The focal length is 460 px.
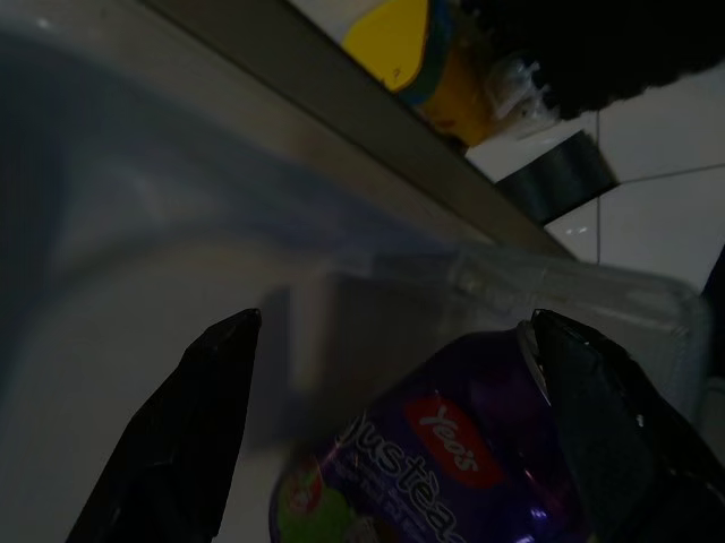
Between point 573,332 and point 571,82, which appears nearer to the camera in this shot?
point 573,332

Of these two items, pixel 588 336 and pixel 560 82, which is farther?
pixel 560 82

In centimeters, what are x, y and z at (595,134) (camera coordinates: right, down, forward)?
(42.3, -25.5, 82.6)

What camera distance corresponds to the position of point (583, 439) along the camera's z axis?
3.50 inches

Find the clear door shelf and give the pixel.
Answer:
(588, 283)

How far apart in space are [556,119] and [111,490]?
94.7 cm

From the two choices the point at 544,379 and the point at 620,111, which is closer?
the point at 544,379

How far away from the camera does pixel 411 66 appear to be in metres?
0.813

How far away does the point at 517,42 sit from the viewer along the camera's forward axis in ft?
2.647

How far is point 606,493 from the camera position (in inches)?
3.16

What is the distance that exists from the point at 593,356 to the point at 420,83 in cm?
84.0

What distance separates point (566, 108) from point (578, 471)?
0.911 metres

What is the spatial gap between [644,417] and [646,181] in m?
0.857

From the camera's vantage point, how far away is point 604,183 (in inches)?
31.77

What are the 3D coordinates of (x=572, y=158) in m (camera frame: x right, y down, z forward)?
(0.380, -0.209, 0.826)

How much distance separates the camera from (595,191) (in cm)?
81.1

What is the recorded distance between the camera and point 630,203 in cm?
78.8

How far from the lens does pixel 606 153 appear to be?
81.4cm
